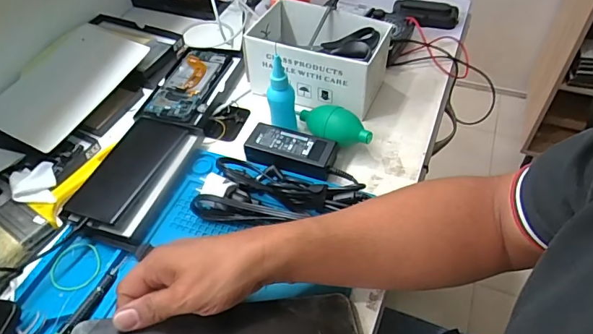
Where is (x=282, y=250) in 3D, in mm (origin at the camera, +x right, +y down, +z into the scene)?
(-12, 70, 376)

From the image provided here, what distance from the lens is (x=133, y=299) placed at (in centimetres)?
38.4

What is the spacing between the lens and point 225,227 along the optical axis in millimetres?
504

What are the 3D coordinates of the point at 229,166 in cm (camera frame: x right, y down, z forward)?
(-8.2, -0.1, 53.8)

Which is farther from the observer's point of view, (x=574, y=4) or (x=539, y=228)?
(x=574, y=4)

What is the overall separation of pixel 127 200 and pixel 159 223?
45mm

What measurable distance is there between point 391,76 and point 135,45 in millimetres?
396

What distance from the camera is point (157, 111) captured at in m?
0.613

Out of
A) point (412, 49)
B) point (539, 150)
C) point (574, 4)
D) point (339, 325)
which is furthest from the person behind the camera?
point (539, 150)

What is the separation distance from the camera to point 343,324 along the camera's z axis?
416 mm

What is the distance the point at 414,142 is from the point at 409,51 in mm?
187

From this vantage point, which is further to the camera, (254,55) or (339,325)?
(254,55)

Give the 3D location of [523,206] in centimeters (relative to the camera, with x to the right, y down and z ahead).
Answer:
(18.9, 3.3, 37.1)

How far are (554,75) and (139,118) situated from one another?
3.690 feet

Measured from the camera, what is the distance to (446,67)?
26.31 inches

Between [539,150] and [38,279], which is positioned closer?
[38,279]

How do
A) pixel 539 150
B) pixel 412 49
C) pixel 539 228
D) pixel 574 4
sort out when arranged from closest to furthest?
pixel 539 228, pixel 412 49, pixel 574 4, pixel 539 150

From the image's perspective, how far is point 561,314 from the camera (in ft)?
0.959

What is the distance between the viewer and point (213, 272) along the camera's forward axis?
0.361 m

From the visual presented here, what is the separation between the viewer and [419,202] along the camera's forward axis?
0.409 meters

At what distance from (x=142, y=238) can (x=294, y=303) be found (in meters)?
0.189

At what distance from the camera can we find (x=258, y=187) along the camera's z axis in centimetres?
50.9

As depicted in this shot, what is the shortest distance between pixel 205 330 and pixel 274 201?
6.71 inches
